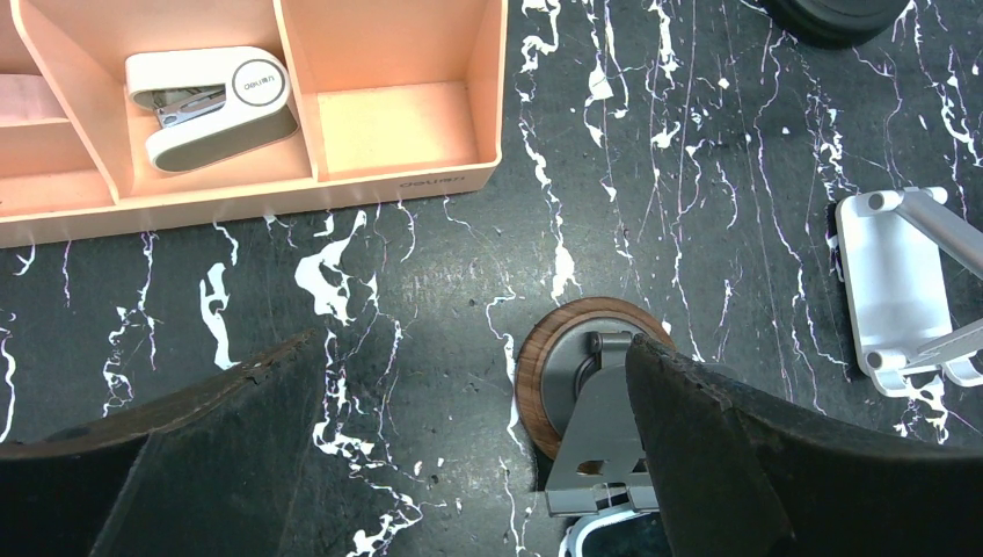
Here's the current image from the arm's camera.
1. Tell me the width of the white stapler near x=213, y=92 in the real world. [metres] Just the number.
0.057
